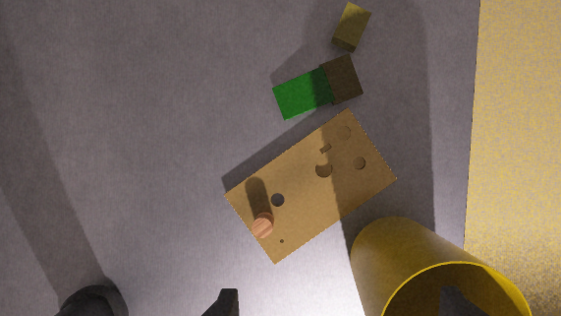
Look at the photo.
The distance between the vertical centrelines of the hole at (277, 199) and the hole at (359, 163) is 5 in.
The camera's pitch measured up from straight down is 4°.
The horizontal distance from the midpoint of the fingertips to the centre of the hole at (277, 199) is 2 in.
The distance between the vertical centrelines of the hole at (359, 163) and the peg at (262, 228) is 6 in.
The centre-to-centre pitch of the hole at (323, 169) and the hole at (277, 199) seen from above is 3 in.
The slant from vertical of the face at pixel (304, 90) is 74°.
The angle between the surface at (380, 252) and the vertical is 2°.
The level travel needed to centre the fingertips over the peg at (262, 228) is 3 in.
